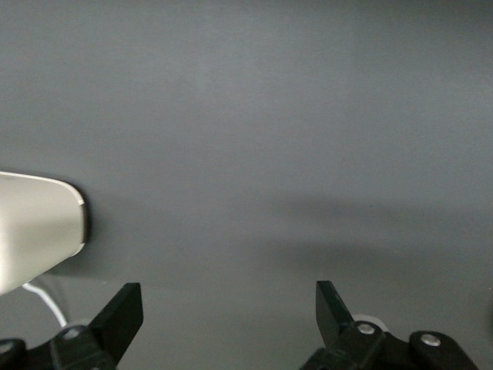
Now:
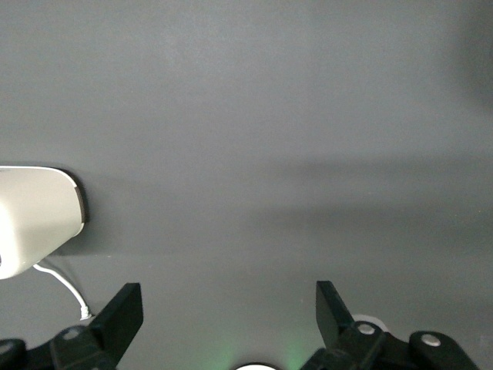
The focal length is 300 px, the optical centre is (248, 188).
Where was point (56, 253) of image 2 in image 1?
[50, 272]
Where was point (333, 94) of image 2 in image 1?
[368, 142]
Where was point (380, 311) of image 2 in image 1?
out of view
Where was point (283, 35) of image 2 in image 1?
[322, 75]
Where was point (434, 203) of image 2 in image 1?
[468, 271]
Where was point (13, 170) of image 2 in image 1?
[21, 180]
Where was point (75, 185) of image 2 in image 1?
[80, 201]
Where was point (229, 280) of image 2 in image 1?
[230, 327]
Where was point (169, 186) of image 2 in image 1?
[180, 216]
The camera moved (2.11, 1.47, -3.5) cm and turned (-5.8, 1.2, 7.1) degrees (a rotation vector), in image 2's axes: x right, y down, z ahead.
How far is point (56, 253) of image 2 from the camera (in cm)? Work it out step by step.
In image 1: (50, 272)
Lens distortion: small
With the camera's turn undone = (50, 272) rotated by (5.8, -1.2, -7.1) degrees = (56, 265)
Parallax in y = 265 − 253 = 12 px
Pixels from centre = 265 − 188 = 77 px
Depth = (focal length × move down − pixels from centre × move ahead) ÷ parallax = (300 × 1.47 − 77 × (-3.5)) ÷ 12 = (441 − (-269.5)) ÷ 12 = 710.5 ÷ 12 = 59.2 cm
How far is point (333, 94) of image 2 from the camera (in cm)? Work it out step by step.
In image 1: (368, 142)
Lens distortion: small
With the camera's turn undone = (368, 142) rotated by (5.8, -1.2, -7.1) degrees = (355, 96)
Parallax in x = 355 − 333 = 22 px
Pixels from centre = 355 − 248 = 107 px
Depth = (focal length × move right − pixels from centre × move ahead) ÷ parallax = (300 × 2.11 − 107 × (-3.5)) ÷ 22 = (633 − (-374.5)) ÷ 22 = 1007.5 ÷ 22 = 45.8 cm
